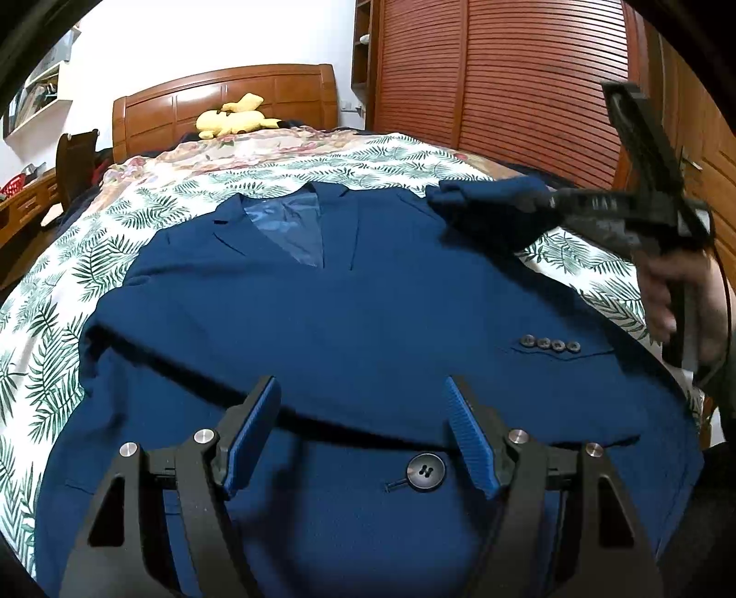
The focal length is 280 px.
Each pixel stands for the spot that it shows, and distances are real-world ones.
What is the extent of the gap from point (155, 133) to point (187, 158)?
0.438 metres

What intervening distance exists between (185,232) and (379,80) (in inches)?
54.61

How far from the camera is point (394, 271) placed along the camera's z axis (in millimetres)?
256

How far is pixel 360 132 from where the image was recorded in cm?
116.0

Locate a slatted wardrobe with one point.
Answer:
[505, 69]

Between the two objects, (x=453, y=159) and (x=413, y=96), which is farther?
(x=413, y=96)

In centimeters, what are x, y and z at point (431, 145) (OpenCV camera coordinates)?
(20.8, -49.5, 72.3)

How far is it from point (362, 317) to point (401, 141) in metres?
0.779

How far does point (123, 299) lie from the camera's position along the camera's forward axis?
173 mm

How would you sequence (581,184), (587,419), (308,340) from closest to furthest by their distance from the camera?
(587,419)
(308,340)
(581,184)

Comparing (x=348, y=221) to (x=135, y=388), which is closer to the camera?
(x=135, y=388)

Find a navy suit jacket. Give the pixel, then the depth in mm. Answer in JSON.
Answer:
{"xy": [345, 313], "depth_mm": 211}

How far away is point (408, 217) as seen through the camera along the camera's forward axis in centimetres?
34.3

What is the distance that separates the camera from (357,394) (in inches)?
6.12

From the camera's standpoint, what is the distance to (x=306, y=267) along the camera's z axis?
26.1cm

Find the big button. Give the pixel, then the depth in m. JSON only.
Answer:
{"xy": [425, 470], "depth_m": 0.118}

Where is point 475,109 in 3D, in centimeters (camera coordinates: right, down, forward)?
(39.6, -70.8, 74.6)

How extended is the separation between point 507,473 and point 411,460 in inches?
2.68

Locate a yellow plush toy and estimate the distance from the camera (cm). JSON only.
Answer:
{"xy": [234, 117], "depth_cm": 105.0}

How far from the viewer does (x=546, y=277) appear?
0.806 ft

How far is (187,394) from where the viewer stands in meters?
0.146
